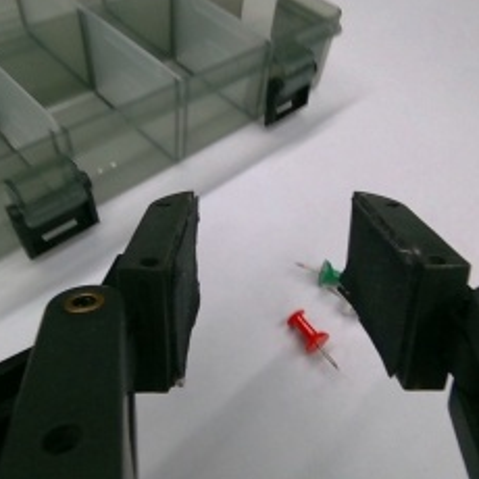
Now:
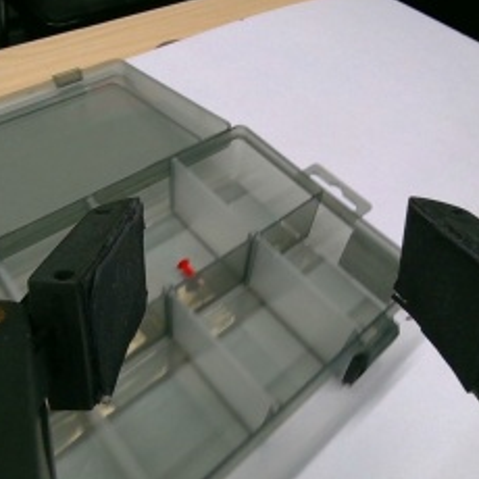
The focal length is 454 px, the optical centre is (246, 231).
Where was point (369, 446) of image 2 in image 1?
[287, 172]
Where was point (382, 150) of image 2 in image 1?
out of view
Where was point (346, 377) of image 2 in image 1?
[266, 120]
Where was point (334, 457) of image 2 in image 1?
[252, 177]
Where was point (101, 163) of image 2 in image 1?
out of view
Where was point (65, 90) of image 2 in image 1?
out of view
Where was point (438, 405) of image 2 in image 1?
[358, 149]
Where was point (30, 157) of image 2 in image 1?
out of view
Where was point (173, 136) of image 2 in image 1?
out of view
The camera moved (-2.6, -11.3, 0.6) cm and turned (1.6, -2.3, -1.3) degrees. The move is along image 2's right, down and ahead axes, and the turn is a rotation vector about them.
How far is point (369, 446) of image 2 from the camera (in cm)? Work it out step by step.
Match in image 1: (287, 172)
Lens distortion: small
Without the rotation = (287, 172) rotated by (-1.6, 2.3, 1.3) degrees = (306, 186)
Shift in y = 186 - 446 = -260 px
Pixels from centre = 186 - 231 = -45 px
Depth = (focal length * move down - pixels from centre * move ahead) / shift = (454 * (-11.3) - (-45) * 0.6) / (-260) = (-5130.2 - (-27)) / (-260) = -5103.2 / (-260) = 19.6 cm
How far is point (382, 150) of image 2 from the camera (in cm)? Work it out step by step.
Match in image 1: out of view, so can't triangulate
Depth ≈ 32.2 cm
